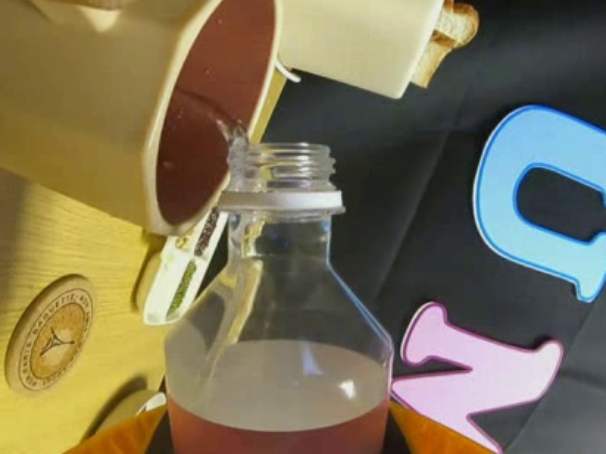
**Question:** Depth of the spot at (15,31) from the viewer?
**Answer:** 93 mm

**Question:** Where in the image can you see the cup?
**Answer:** (99,87)

